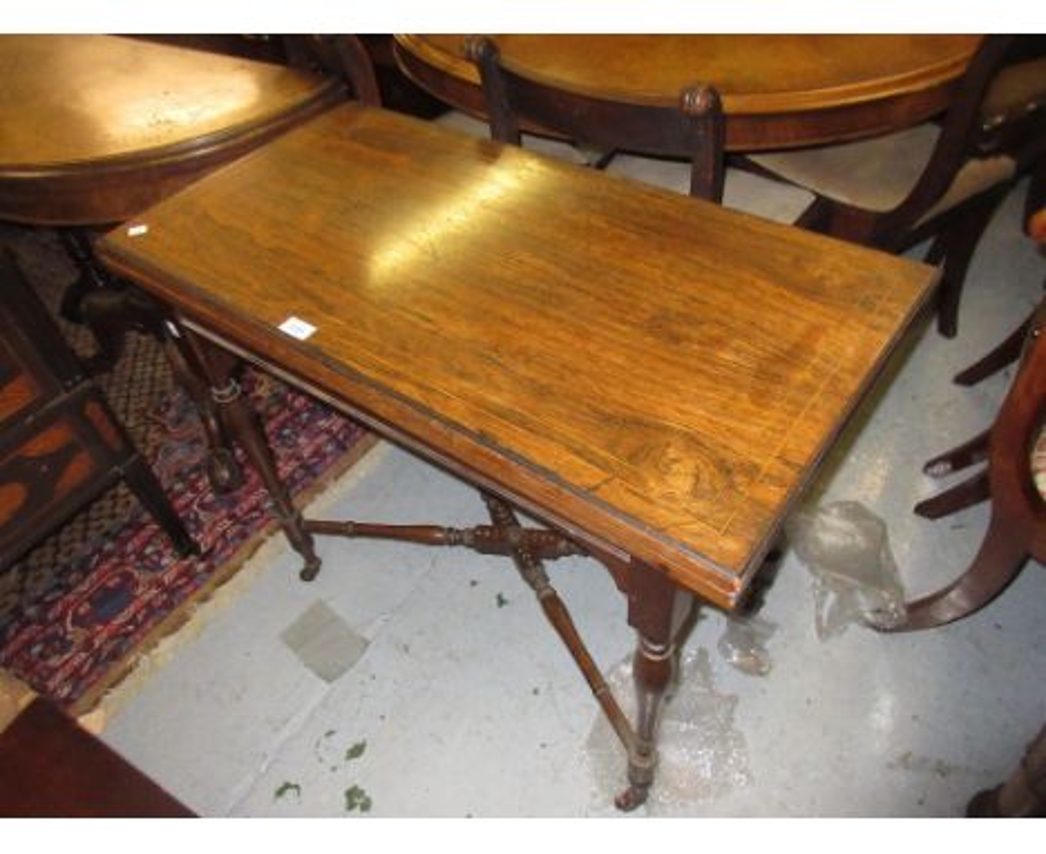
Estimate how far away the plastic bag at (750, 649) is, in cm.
144.1
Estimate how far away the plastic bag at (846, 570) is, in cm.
154.2
